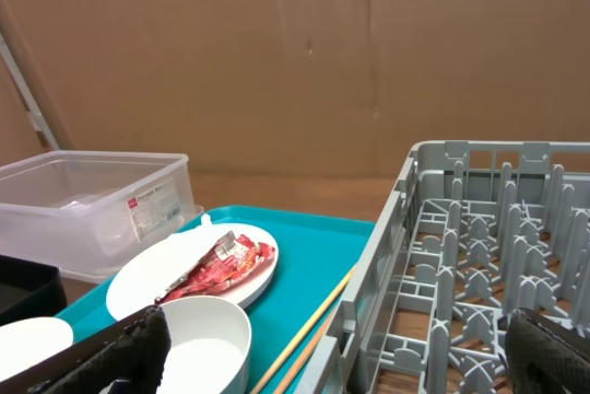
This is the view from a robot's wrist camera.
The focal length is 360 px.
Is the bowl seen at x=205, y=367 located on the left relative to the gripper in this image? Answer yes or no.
Yes
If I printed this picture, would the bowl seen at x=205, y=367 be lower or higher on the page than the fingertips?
Lower
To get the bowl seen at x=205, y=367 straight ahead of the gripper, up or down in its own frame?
Down
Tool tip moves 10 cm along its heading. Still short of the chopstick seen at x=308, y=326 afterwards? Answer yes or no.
Yes
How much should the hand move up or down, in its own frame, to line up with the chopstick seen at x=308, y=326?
17.3 cm down
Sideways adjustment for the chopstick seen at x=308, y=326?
2.6 cm left
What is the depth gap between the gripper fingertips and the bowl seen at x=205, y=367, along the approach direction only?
~13.8 cm
